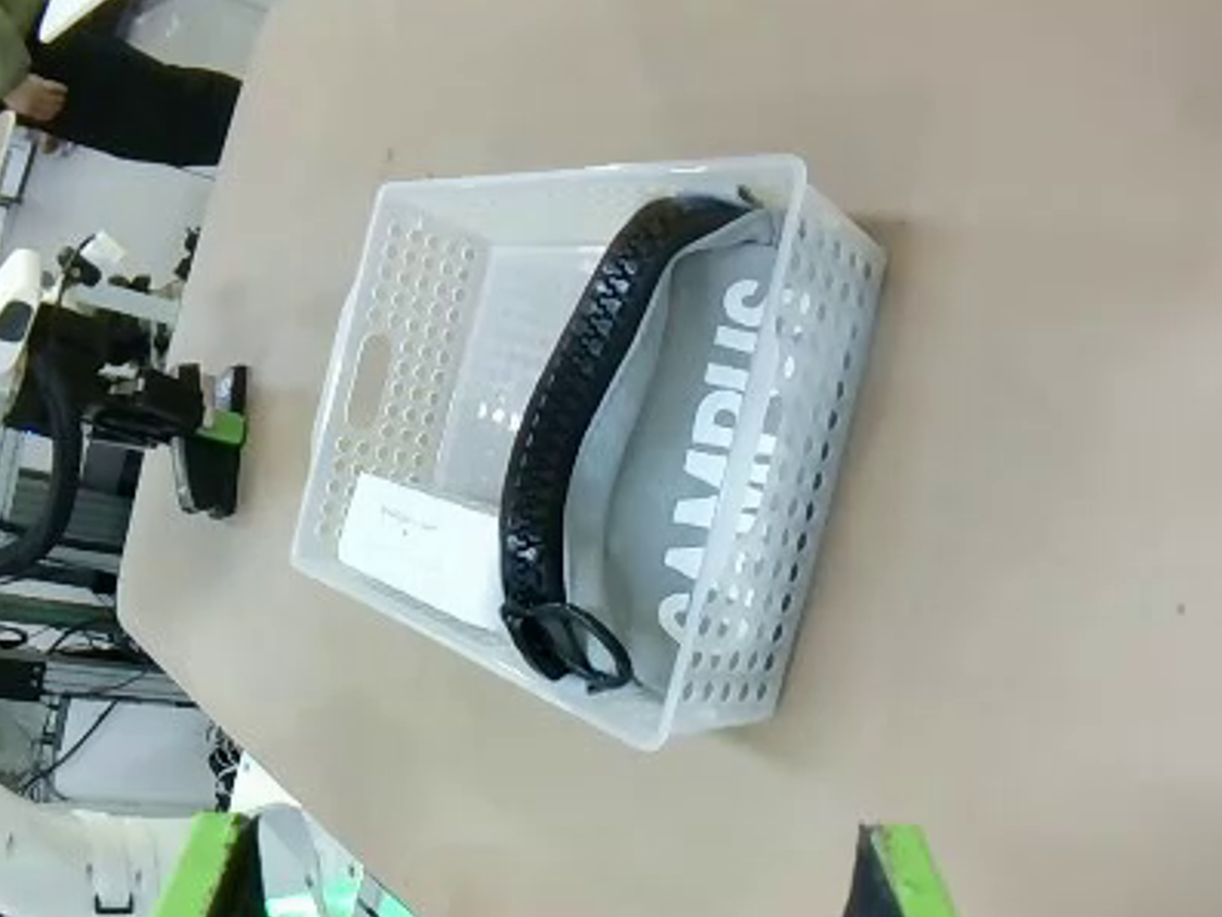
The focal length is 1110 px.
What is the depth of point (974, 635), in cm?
36.2
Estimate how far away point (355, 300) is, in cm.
58.1
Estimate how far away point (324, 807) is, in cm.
66.7
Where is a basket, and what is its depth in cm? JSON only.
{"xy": [414, 312], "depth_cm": 59.8}
